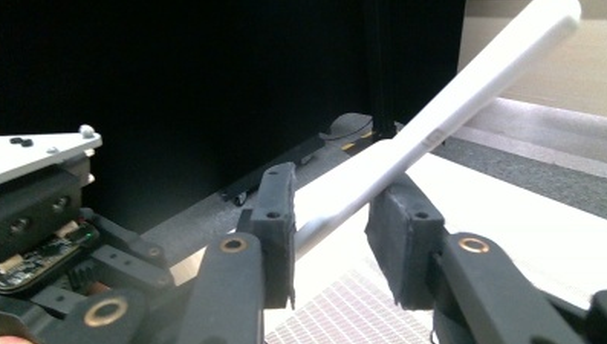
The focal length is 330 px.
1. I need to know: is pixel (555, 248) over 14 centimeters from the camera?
Yes
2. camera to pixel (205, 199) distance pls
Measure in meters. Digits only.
1.529
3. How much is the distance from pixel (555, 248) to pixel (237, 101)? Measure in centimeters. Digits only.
118.0
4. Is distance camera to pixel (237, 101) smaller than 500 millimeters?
No
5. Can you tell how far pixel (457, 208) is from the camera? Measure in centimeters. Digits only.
43.5
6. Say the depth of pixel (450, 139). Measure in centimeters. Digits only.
172.9
